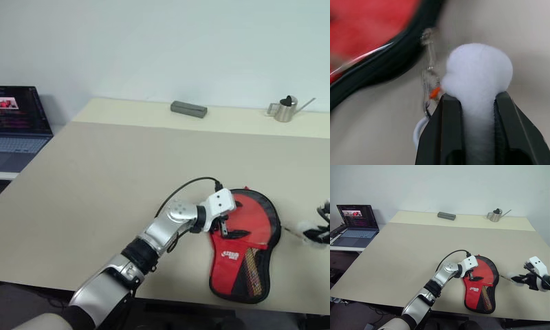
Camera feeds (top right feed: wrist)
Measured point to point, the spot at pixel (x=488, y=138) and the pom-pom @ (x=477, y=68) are 2.6 centimeters apart.
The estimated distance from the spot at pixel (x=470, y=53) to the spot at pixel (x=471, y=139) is 3.4 centimeters.
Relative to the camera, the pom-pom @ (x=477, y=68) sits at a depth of 7.7 centimeters.
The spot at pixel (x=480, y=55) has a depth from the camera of 8.0 centimeters.
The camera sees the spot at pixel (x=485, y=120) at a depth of 7.0 centimeters.
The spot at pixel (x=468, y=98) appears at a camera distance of 7.3 centimeters.
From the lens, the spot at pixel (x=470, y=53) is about 8.1 centimeters away.
